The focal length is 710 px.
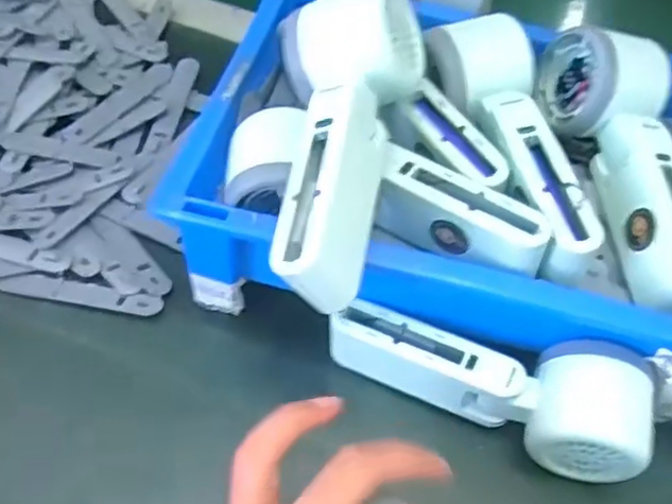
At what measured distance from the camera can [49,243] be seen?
0.42 meters

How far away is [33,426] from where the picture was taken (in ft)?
1.18

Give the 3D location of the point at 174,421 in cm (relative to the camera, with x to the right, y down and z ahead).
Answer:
(-8.8, 9.4, 38.2)

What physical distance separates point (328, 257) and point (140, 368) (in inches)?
6.02

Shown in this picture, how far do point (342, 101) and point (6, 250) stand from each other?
9.00 inches

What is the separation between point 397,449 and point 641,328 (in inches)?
5.60

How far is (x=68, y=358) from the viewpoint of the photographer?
0.38 m

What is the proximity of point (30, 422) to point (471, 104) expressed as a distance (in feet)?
0.95

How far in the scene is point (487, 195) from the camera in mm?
342

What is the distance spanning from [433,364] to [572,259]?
0.277ft

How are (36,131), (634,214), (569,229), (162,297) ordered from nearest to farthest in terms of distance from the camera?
(569,229) < (634,214) < (162,297) < (36,131)

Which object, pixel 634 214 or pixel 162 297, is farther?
pixel 162 297

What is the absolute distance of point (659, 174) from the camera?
1.186ft

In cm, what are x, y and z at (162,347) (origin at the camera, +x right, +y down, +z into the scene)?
(-9.7, 5.4, 39.6)

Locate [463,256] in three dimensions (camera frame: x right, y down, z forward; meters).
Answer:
(0.063, 0.003, 0.349)

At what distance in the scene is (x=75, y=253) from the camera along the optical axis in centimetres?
41.9

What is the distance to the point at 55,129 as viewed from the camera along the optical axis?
474mm

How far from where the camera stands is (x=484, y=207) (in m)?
0.34

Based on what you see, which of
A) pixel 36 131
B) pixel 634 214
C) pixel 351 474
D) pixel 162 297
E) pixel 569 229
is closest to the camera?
pixel 351 474

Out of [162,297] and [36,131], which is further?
[36,131]

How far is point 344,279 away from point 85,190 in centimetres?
21.5

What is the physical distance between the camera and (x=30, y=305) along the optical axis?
0.40 metres
